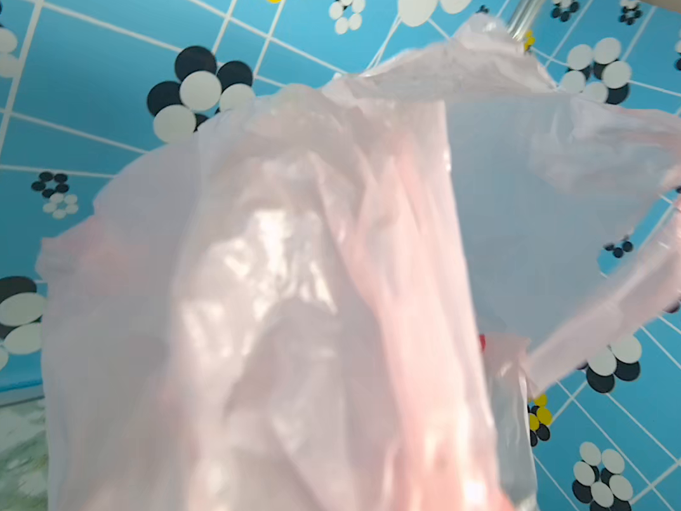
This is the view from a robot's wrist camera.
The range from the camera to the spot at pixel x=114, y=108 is 0.544 m.
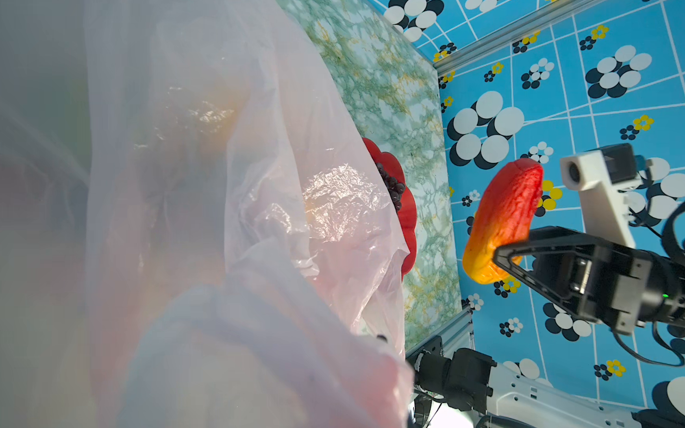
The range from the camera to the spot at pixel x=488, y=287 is 0.775 m.
